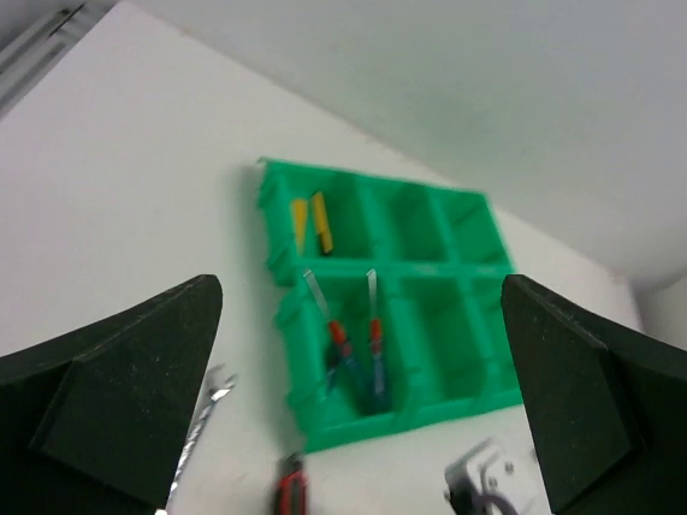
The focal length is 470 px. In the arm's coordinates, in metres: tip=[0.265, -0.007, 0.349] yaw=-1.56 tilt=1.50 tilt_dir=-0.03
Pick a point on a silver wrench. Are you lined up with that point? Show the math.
Silver wrench: pixel (219, 388)
Where the gripper would land, going straight down: (158, 456)
Gap right in the image: about 0.042 m
Gap up in the image: about 0.067 m
Image right, in the arm's axes = (cos(yaw), sin(yaw)) = (cos(-1.56), sin(-1.56)) = (0.011, -1.000)
Image up, in the arm's axes = (-sin(yaw), cos(yaw)) = (1.000, 0.011)
Move = gap right * image right + gap up * image up = 0.042 * (0.011, -1.000) + 0.067 * (1.000, 0.011) = (0.067, -0.041) m
Goal = tip + move = (0.265, -0.007) + (0.067, -0.041) = (0.332, -0.048) m
Distance to move = sqrt(0.067^2 + (-0.041)^2) = 0.079 m
Lined up (within 0.02 m)? 0.079 >= 0.02, so no
